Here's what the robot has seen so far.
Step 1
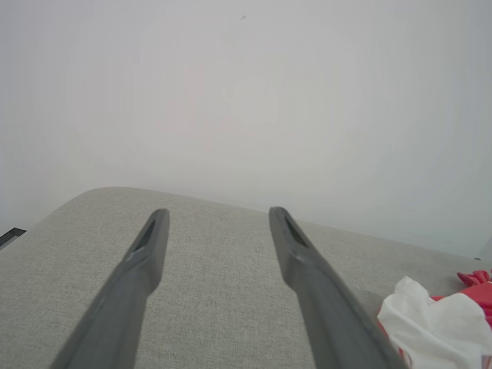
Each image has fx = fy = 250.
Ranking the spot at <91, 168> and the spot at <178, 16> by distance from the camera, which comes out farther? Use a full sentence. For the spot at <91, 168> versus the spot at <178, 16>, the deeper object is the spot at <91, 168>.
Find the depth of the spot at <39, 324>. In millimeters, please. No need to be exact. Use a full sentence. The spot at <39, 324> has a depth from the camera of 206 mm.
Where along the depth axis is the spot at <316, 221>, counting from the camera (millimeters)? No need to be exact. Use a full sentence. In camera coordinates, the spot at <316, 221> has a depth of 677 mm.
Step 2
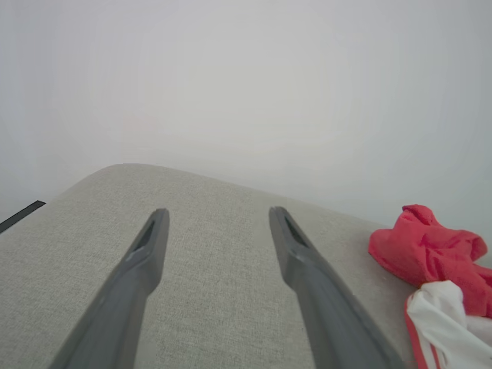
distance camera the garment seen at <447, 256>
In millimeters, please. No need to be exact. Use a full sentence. From the viewpoint of this photo, the garment seen at <447, 256> is 276 mm away.
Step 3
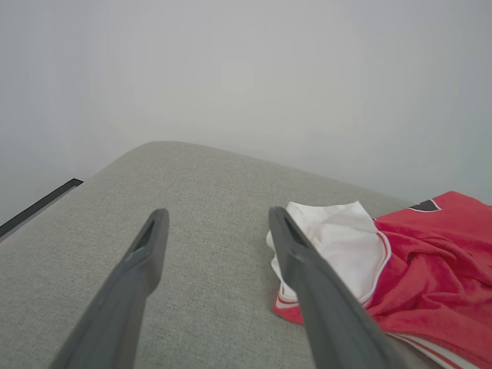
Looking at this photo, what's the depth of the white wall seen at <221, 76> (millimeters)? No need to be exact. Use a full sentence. The distance between the lens and the white wall seen at <221, 76> is 539 mm.
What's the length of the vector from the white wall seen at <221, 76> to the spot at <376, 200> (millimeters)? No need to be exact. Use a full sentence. The estimated distance from the spot at <376, 200> to the white wall seen at <221, 76> is 386 mm.
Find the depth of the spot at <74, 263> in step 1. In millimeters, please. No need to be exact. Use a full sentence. The camera's distance to the spot at <74, 263> in step 1 comes out to 273 mm.
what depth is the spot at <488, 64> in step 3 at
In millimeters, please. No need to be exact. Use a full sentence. Relative to the camera, the spot at <488, 64> in step 3 sits at a depth of 474 mm.
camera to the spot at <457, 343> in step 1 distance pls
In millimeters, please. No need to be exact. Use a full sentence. The spot at <457, 343> in step 1 appears at a camera distance of 229 mm.
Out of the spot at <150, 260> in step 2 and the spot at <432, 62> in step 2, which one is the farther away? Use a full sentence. Between the spot at <150, 260> in step 2 and the spot at <432, 62> in step 2, the object deeper in the scene is the spot at <432, 62> in step 2.
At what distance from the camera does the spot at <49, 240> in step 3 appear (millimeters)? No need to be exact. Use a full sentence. The depth of the spot at <49, 240> in step 3 is 226 mm.
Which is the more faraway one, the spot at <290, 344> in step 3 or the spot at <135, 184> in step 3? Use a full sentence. From the camera's viewpoint, the farther of the spot at <290, 344> in step 3 and the spot at <135, 184> in step 3 is the spot at <135, 184> in step 3.
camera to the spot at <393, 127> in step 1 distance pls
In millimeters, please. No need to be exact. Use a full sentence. The range from the camera to the spot at <393, 127> in step 1 is 586 mm.
